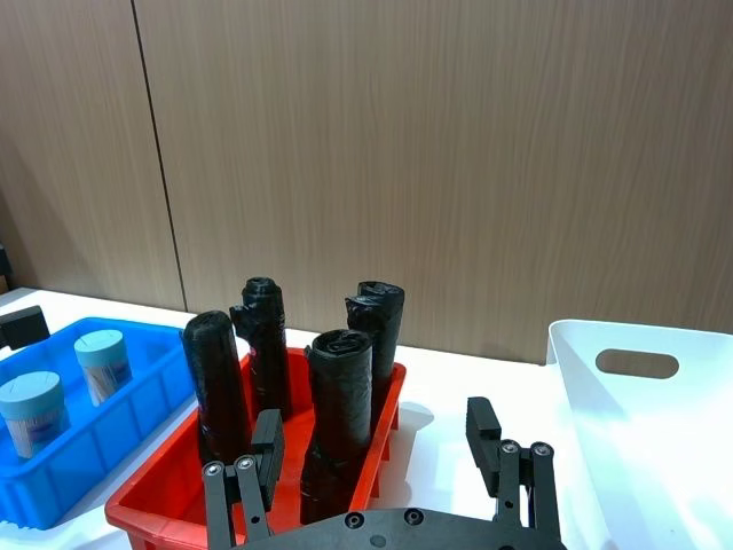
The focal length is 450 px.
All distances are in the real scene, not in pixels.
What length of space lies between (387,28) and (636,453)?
0.53 m

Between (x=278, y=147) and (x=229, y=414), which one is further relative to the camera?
(x=278, y=147)

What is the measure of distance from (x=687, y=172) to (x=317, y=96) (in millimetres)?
431

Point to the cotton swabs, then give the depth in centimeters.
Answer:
(104, 361), 49.1 centimeters

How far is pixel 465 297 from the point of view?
60.4 centimetres

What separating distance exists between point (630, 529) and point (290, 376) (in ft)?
1.14

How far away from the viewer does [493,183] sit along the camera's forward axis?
21.35 inches

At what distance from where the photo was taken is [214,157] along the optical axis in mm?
644

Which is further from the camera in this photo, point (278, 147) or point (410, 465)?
point (278, 147)

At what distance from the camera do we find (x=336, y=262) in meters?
0.65

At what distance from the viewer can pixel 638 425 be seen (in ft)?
1.56

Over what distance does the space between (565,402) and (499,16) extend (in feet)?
1.31

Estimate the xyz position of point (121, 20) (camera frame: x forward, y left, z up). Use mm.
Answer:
(609, 332, 349)

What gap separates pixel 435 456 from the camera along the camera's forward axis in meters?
0.45

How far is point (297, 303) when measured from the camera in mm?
689

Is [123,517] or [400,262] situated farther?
[400,262]

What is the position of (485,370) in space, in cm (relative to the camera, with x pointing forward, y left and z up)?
(59.4, -15.8, -12.6)

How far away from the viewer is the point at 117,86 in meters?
0.65
